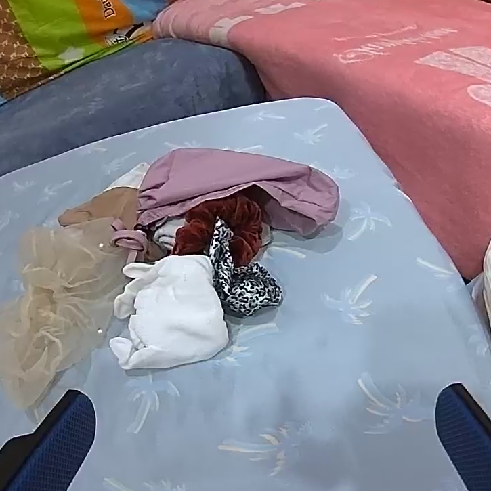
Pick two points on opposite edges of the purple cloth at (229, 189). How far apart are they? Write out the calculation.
Real span ≈ 16.8 cm
Edge pixels: (142, 185), (338, 196)
Span in pixels = √((338 - 142)² + (196 - 185)²) = 196 px
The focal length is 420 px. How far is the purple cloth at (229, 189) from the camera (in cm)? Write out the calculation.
Depth = focal length · real span / span in pixels = 420 · 16.8 / 196 = 36.0 cm
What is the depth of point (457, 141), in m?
0.446
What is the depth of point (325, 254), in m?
0.351
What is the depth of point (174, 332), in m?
0.281
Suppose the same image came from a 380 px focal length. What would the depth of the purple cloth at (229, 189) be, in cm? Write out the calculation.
Depth = focal length · real span / span in pixels = 380 · 16.8 / 196 = 32.6 cm
